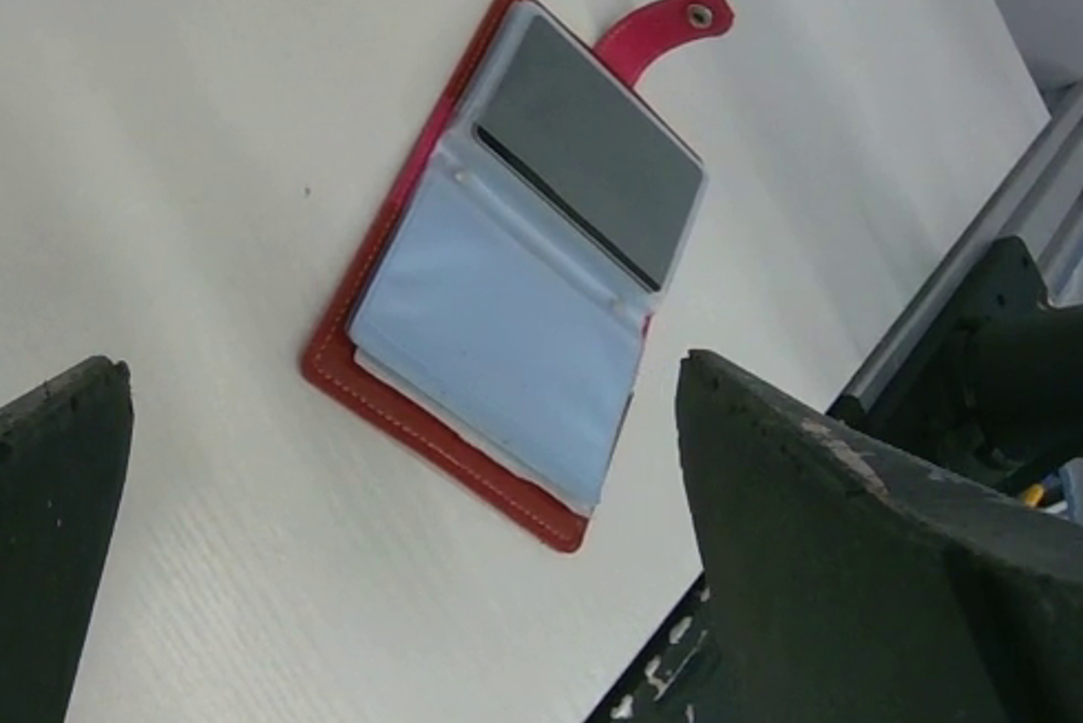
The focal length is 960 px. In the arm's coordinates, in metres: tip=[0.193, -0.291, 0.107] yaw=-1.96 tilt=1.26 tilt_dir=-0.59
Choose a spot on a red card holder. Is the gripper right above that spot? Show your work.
Red card holder: at (688, 16)
Spot straight below the gripper: (184, 443)
Error right in the image ≈ 0.158 m
Error up in the image ≈ 0.152 m
Image right, in the arm's axes = (cos(yaw), sin(yaw)) = (cos(-1.96), sin(-1.96)) = (-0.379, -0.925)
Image up, in the arm's axes = (-sin(yaw), cos(yaw)) = (0.925, -0.379)
Move = error right * image right + error up * image up = 0.158 * (-0.379, -0.925) + 0.152 * (0.925, -0.379) = (0.081, -0.204) m
New position = tip + move = (0.193, -0.291) + (0.081, -0.204) = (0.274, -0.495) m
Distance to move = sqrt(0.081^2 + (-0.204)^2) = 0.219 m
Lined up (within 0.02 m)? 0.219 >= 0.02, so no
